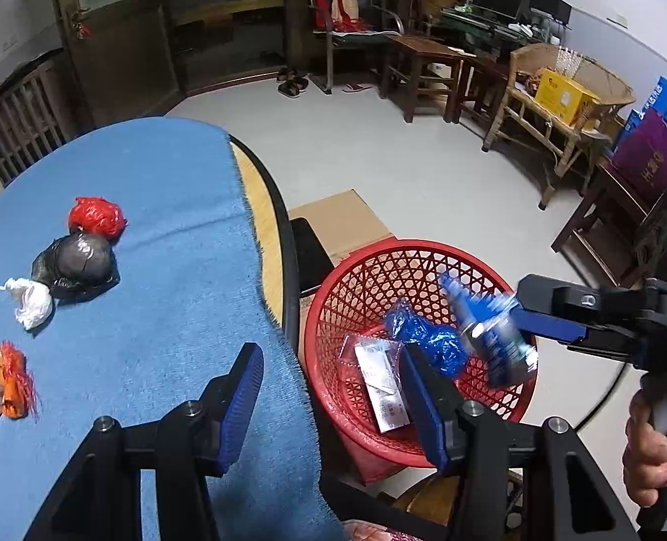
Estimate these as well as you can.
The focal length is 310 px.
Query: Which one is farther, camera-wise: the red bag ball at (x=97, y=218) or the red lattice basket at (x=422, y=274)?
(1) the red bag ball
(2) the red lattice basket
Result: 2
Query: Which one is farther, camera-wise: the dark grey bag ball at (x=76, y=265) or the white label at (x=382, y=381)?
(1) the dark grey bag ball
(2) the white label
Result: 2
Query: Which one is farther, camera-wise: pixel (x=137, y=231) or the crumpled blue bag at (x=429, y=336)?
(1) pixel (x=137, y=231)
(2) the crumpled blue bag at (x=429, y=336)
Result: 2
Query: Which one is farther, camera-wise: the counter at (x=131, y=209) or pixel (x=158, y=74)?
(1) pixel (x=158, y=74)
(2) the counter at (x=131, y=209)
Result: 1
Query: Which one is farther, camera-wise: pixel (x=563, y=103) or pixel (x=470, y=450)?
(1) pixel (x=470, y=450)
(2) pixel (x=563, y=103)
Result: 2
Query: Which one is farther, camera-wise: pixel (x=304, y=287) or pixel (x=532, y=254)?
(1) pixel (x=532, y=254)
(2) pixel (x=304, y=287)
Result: 1
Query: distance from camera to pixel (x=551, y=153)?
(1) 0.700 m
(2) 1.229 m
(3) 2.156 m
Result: 2
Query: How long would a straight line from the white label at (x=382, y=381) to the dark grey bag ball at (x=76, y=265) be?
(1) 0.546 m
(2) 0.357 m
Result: 2
